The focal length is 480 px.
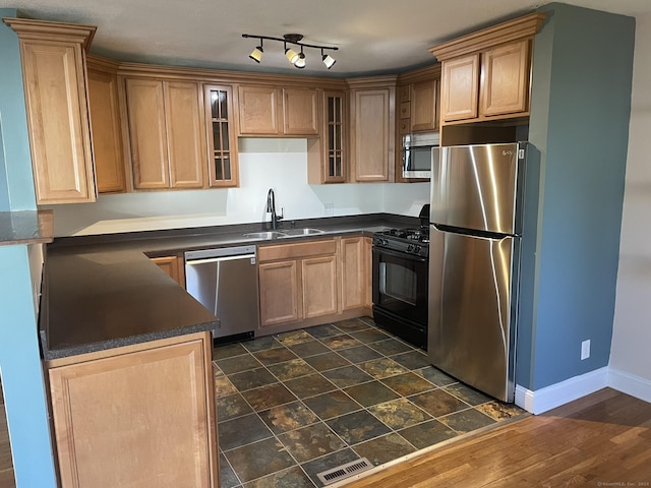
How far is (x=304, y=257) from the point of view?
4391 millimetres

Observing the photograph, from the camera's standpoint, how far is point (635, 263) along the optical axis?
3.14 meters

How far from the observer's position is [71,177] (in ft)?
9.55

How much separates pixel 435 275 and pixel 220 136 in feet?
7.22

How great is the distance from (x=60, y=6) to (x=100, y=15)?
0.23 meters

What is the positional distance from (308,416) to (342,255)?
1.87 meters

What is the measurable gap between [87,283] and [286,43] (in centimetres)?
208

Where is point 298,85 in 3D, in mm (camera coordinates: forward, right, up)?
(4465, -249, 1460)

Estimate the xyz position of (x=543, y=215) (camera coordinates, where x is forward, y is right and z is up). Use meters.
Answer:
(2.81, 1.27, 0.17)

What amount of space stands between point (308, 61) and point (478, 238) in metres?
2.11

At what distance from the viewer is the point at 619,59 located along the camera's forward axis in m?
2.98

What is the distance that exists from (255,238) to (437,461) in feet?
8.05

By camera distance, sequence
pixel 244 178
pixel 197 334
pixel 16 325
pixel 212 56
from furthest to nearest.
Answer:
pixel 244 178 > pixel 212 56 > pixel 197 334 > pixel 16 325

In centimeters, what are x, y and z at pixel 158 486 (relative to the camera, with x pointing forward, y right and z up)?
(196, -68, -98)

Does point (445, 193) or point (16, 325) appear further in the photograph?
point (445, 193)

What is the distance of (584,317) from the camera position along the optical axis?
3141mm

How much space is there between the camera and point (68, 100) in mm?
2850

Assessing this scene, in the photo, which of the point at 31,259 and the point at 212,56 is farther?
the point at 212,56

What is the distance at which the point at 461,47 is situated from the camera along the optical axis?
3172 mm

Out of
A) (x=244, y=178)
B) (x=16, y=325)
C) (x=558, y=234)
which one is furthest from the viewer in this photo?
(x=244, y=178)

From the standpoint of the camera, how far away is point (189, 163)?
410cm

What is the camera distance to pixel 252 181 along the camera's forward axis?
15.4ft

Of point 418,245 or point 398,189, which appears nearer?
point 418,245
